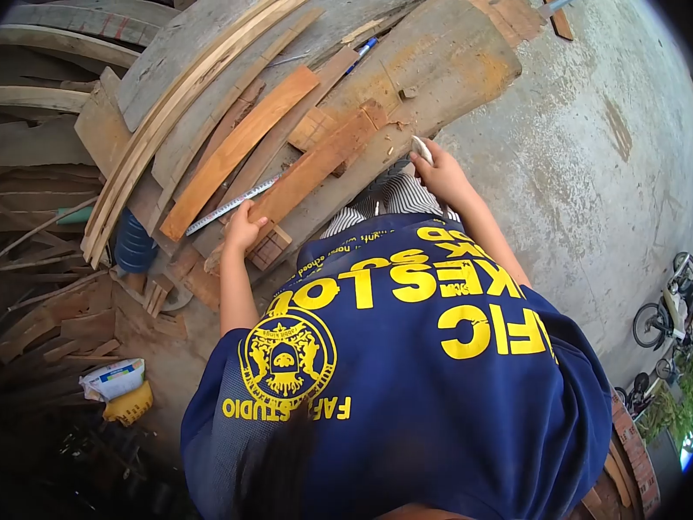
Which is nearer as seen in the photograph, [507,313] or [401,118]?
[507,313]

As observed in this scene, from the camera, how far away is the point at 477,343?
161 millimetres

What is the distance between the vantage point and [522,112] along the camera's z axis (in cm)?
105.5

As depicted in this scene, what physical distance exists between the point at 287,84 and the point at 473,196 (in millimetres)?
476

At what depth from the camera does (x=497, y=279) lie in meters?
0.197

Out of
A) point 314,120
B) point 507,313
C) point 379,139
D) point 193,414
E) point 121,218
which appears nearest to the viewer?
point 507,313

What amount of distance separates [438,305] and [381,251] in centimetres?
10.8

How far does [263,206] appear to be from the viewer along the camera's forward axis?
54.6cm

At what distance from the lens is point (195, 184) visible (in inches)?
21.60

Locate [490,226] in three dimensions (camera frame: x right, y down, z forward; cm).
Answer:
(20.6, -4.7, 33.9)

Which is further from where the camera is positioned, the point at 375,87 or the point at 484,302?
the point at 375,87

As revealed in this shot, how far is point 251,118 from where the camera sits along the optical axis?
1.725 feet

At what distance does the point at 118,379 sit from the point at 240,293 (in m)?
2.462

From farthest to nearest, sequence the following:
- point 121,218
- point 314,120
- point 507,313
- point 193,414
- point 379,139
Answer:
1. point 121,218
2. point 379,139
3. point 314,120
4. point 193,414
5. point 507,313

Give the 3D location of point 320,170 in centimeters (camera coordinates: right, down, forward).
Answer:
(-5.3, -18.8, 53.8)

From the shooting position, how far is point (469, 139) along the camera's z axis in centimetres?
116.9

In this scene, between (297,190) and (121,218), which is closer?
(297,190)

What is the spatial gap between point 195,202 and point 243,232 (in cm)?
19.0

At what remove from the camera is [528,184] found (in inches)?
48.81

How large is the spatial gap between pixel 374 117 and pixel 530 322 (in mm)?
490

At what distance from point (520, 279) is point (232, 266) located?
489mm

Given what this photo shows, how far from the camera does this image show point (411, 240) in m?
0.287

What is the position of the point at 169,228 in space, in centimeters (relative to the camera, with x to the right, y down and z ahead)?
(-45.1, -8.2, 57.2)
